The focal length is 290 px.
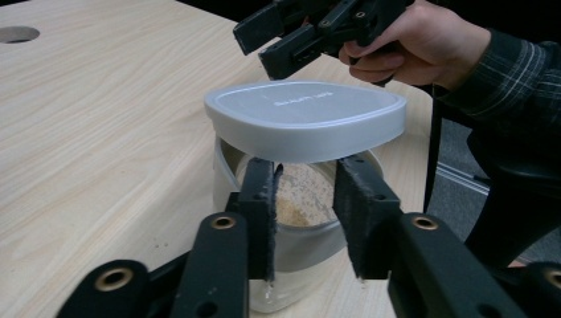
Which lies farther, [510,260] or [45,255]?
[510,260]

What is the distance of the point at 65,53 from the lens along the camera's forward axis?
0.35m

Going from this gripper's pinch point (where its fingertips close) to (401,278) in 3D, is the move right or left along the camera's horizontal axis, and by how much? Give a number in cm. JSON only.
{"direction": "right", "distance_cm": 2.0}

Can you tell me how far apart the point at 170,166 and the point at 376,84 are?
0.21 m

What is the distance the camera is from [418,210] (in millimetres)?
270

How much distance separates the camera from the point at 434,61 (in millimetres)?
247

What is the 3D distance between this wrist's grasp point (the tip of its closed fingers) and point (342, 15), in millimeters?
125

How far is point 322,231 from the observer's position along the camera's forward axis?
110 millimetres

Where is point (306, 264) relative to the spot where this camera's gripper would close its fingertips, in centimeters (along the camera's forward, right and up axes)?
(0.5, 0.1, -3.6)

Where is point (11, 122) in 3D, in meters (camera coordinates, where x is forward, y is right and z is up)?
(0.258, -0.244, 0.033)

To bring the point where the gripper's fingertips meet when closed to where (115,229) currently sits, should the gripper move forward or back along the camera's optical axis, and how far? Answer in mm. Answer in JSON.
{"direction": "forward", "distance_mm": 92}

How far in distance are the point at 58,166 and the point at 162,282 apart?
0.764 ft

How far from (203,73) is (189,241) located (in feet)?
0.77

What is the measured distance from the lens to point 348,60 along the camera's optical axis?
25.0 centimetres

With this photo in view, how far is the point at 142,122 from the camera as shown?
0.29 m

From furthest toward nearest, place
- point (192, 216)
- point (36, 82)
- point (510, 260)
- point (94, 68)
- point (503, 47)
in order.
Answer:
1. point (510, 260)
2. point (94, 68)
3. point (36, 82)
4. point (503, 47)
5. point (192, 216)

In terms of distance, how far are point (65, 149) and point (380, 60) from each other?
283 millimetres

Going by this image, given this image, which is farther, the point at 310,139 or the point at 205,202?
the point at 205,202

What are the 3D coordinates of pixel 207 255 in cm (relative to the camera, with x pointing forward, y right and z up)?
(5.9, -1.5, -2.0)

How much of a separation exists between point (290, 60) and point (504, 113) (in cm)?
22.9

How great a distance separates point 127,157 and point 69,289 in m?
0.11

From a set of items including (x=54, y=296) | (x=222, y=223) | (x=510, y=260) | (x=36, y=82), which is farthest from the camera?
(x=510, y=260)

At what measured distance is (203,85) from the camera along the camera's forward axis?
34.8cm

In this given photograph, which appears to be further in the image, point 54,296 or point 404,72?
point 404,72

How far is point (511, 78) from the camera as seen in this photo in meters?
0.26

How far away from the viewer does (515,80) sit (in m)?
0.26

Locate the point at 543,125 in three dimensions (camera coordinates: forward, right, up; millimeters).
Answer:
(273, 251, 32)
